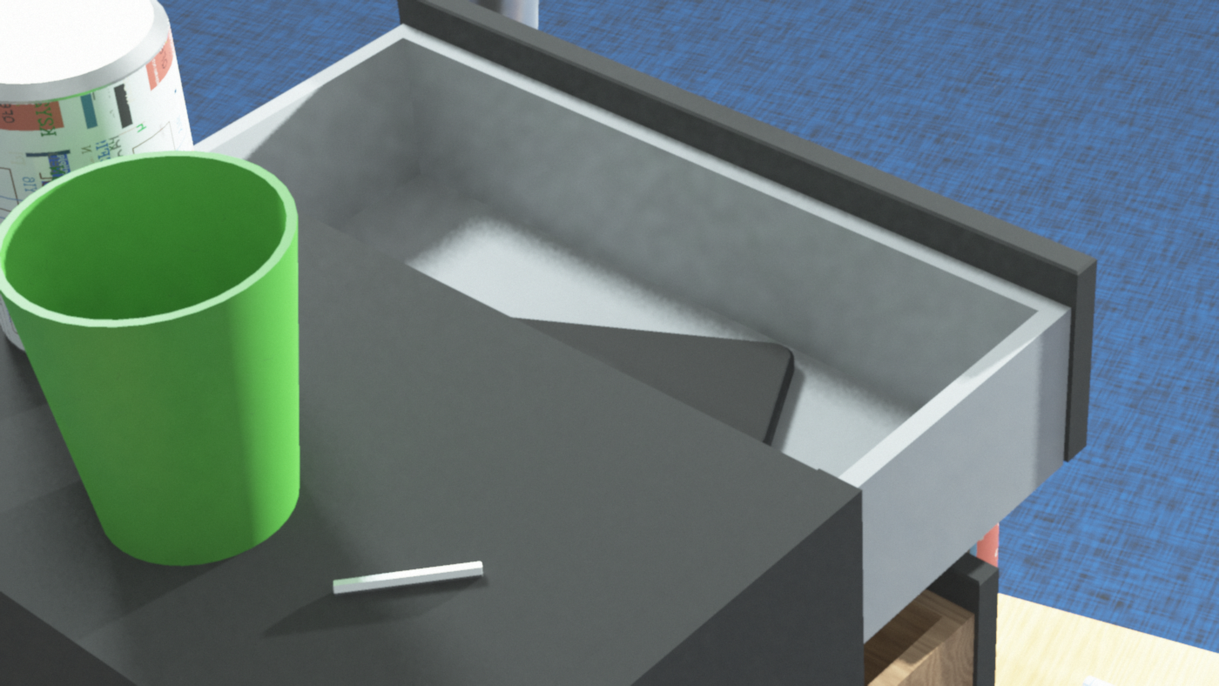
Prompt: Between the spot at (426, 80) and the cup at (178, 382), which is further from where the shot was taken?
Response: Looks like the spot at (426, 80).

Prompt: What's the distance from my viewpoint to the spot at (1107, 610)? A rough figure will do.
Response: Around 2484 mm.

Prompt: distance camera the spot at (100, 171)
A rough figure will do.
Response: I'd estimate 772 mm.

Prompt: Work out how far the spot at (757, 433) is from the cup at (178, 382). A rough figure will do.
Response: It's about 292 mm.

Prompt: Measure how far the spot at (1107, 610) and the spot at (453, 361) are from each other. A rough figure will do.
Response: Around 1736 mm, point to point.

